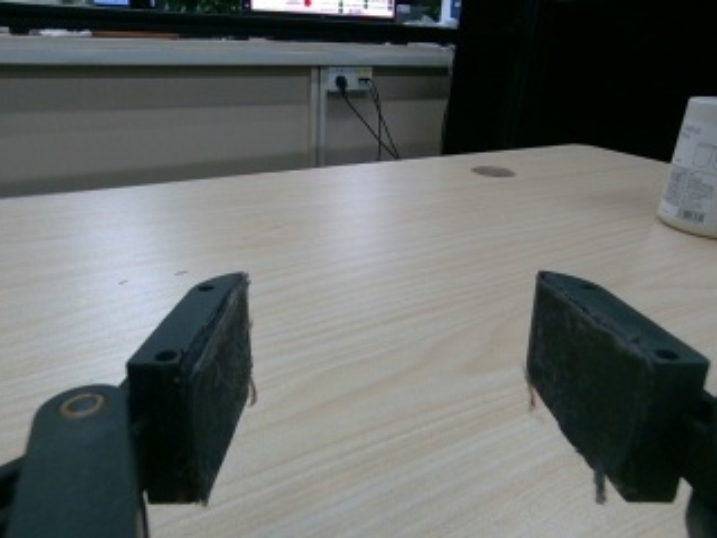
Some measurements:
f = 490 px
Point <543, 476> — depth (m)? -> Around 0.165 meters.
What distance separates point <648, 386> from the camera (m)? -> About 0.067 meters from the camera.
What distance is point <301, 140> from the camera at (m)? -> The depth is 1.688 meters.
